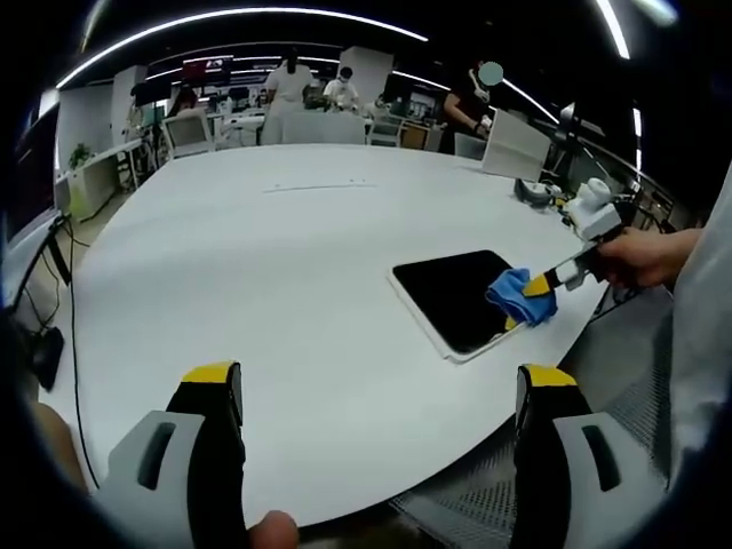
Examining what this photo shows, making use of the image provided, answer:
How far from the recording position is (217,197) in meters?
0.501

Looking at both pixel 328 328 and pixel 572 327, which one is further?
pixel 572 327

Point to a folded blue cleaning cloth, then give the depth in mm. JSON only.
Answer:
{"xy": [518, 295], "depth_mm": 312}

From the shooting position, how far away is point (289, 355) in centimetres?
22.5

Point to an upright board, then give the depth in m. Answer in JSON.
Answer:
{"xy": [515, 146], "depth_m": 1.068}

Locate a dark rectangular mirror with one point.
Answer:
(458, 295)

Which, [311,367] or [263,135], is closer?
[311,367]

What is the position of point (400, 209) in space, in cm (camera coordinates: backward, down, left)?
(-53.6, -14.5, -5.7)

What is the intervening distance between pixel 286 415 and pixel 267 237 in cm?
29.9

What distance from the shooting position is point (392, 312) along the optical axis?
29.1cm

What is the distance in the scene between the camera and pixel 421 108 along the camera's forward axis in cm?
454.7

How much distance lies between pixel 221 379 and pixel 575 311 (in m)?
0.515

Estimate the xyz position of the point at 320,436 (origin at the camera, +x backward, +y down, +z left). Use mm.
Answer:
(-167, 136, 46)

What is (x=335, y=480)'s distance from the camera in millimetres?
137

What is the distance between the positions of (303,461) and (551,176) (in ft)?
7.354

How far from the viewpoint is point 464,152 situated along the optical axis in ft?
4.818

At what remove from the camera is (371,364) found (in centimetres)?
23.2

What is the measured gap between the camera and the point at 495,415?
0.193m

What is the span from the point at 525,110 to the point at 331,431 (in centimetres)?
662.0

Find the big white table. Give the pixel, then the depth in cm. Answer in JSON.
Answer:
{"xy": [263, 252], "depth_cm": 34.9}

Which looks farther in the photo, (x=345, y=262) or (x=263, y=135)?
(x=263, y=135)
